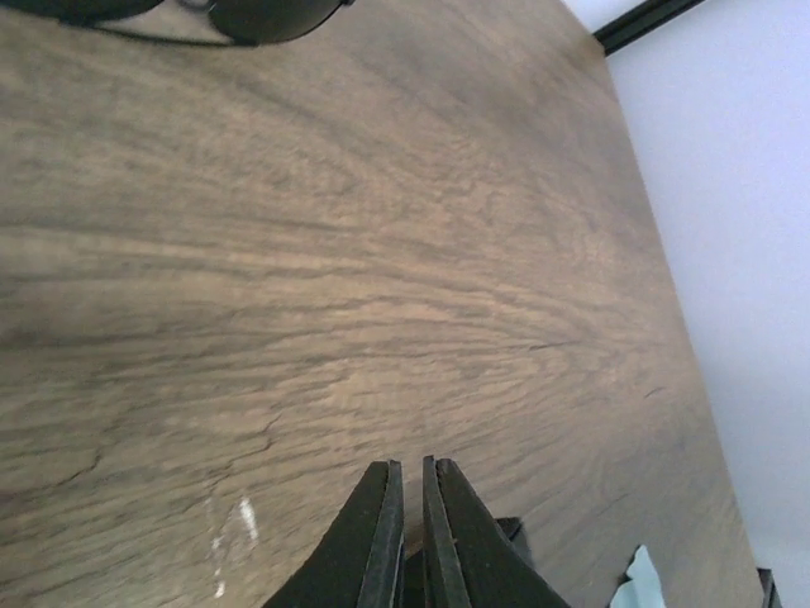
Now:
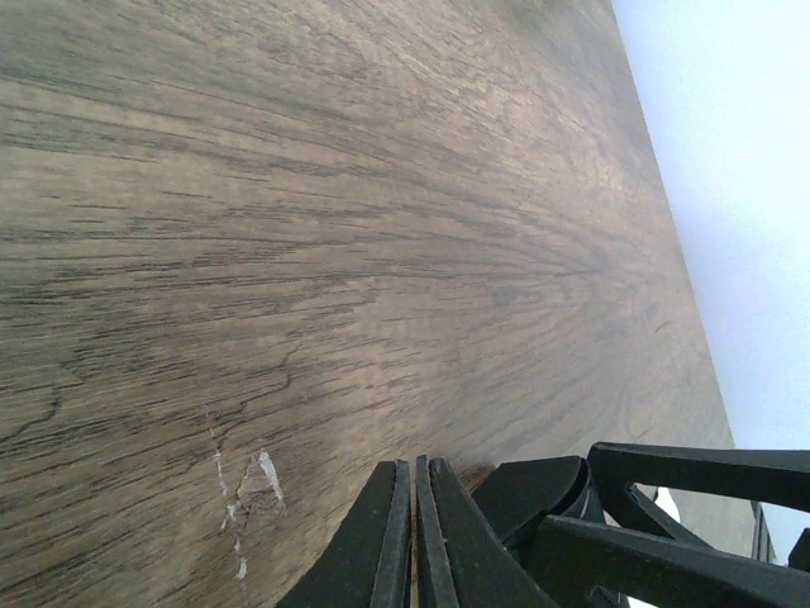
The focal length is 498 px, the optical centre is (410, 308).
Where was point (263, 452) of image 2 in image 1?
[245, 499]
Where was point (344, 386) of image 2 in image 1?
[316, 449]
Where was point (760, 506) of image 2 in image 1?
[771, 579]
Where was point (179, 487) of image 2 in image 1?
[177, 523]
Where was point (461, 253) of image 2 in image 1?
[433, 334]
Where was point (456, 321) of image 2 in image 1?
[423, 393]
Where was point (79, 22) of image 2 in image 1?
[134, 185]
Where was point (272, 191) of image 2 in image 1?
[267, 295]
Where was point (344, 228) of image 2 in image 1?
[326, 320]
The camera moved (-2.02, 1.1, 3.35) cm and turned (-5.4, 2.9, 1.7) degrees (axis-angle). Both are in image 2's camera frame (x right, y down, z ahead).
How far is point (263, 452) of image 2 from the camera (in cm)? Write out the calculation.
Same point in image 1: (245, 499)
Lens distortion: small
Without the rotation = (245, 499) rotated by (5.4, -2.9, -1.7) degrees = (227, 455)
Disparity in x = 227 - 263 = -36 px
Pixels from centre = 227 - 410 = -183 px
Depth = (focal length * move right - pixels from centre * move ahead) / disparity = (498 * (-2.02) - (-183) * 3.35) / (-36) = (-1005.96 - (-613.05)) / (-36) = -392.91 / (-36) = 10.9 cm
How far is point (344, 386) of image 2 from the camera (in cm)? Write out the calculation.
Same point in image 1: (316, 449)
Lens distortion: small
Without the rotation = (316, 449) rotated by (5.4, -2.9, -1.7) degrees = (296, 404)
Disparity in x = 296 - 344 = -48 px
Pixels from centre = 296 - 410 = -114 px
Depth = (focal length * move right - pixels from centre * move ahead) / disparity = (498 * (-2.02) - (-114) * 3.35) / (-48) = (-1005.96 - (-381.9)) / (-48) = -624.06 / (-48) = 13.0 cm
